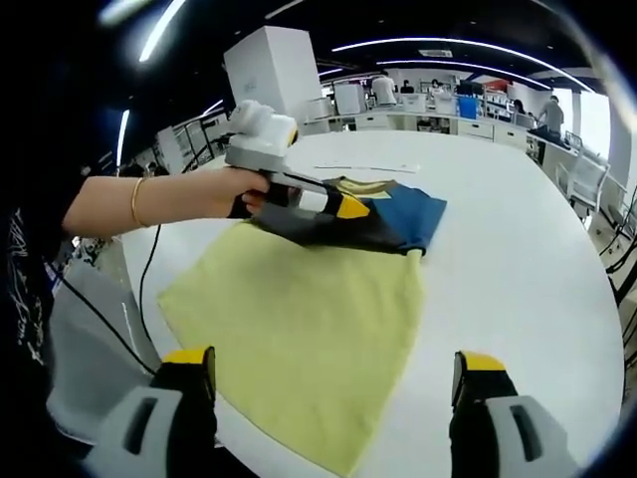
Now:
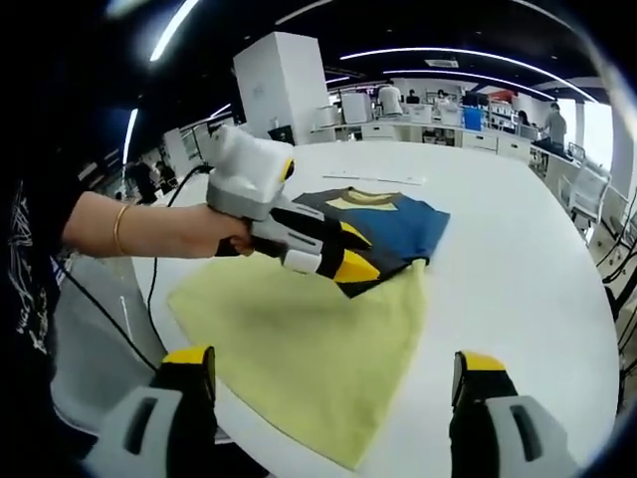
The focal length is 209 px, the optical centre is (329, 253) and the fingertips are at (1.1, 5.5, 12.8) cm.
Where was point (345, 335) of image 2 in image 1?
[341, 332]
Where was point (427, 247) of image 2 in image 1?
[423, 236]
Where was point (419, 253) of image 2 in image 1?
[415, 243]
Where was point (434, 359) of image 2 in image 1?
[431, 356]
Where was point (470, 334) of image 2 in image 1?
[469, 327]
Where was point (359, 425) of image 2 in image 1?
[353, 429]
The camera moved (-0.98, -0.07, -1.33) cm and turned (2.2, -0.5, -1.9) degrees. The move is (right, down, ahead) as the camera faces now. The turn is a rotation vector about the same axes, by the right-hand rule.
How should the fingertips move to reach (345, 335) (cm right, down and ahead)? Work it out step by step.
Same point in image 1: (341, 332)
Lens distortion: small
With the camera's turn undone = (341, 332) rotated by (-2.2, 0.5, 1.9) degrees = (340, 342)
Shift in y = 342 − 335 = 7 px, too small to triangulate
Depth ≈ 19.9 cm
Right of the camera ≈ 1.7 cm
Down from the camera ≈ 8.2 cm
From the fingertips = (right, down, depth) − fingertips = (1.7, 8.2, 19.9) − (1.1, 5.5, 12.8) = (0.6, 2.7, 7.1) cm
Between the fingers? no
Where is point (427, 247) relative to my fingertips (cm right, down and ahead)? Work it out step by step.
Same point in image 1: (423, 236)
Lens distortion: small
With the camera's turn undone = (423, 236) rotated by (-2.2, 0.5, 1.9) degrees = (425, 247)
Shift in x = 425 − 427 = -2 px, too small to triangulate
Depth ≈ 26.4 cm
Right of the camera ≈ 13.4 cm
Down from the camera ≈ -0.8 cm
From the fingertips = (right, down, depth) − fingertips = (13.4, -0.8, 26.4) − (1.1, 5.5, 12.8) = (12.3, -6.3, 13.6) cm
Between the fingers? no
